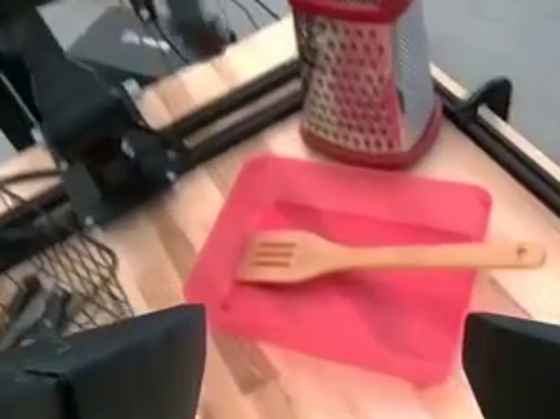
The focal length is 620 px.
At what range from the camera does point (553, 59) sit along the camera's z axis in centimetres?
197.3

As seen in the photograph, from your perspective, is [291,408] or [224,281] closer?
[291,408]

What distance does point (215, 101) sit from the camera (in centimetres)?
80.9

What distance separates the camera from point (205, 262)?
604 mm

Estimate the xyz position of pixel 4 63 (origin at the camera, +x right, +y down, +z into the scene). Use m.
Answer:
(-0.417, -0.221, 0.940)

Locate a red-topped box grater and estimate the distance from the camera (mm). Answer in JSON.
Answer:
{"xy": [355, 46], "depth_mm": 588}

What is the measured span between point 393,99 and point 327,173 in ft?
0.33

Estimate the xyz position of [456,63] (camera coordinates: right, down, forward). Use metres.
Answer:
(0.588, -0.486, 2.053)

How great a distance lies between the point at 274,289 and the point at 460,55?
1.68m

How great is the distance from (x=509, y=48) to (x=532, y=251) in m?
1.75

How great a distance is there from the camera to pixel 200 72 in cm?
86.9

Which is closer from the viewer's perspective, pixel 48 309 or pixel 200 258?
pixel 200 258

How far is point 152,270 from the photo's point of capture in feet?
2.23

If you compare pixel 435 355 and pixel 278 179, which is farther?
pixel 278 179

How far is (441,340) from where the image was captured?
561mm

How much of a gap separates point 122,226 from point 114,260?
0.194 ft

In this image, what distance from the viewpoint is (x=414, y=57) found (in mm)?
612

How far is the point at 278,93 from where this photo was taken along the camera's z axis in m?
0.80
